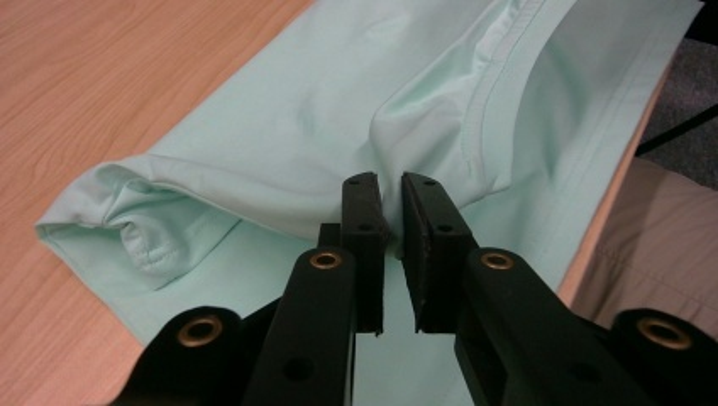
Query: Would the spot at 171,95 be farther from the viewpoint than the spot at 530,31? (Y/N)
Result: Y
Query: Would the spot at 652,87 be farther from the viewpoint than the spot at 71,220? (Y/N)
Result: Y
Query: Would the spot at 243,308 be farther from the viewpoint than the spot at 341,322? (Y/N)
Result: Y
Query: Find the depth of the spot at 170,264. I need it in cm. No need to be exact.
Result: 18 cm
